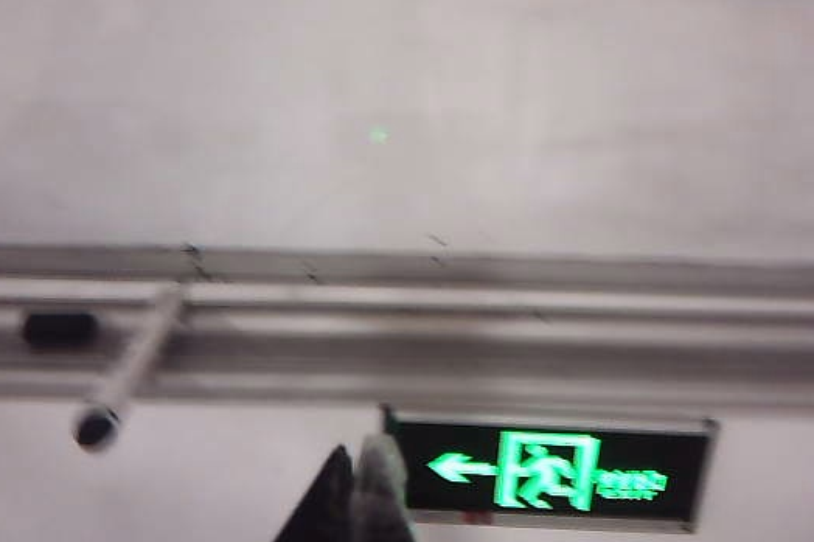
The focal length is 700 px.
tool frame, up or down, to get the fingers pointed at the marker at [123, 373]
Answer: down
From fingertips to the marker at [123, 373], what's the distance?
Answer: 9.5 inches
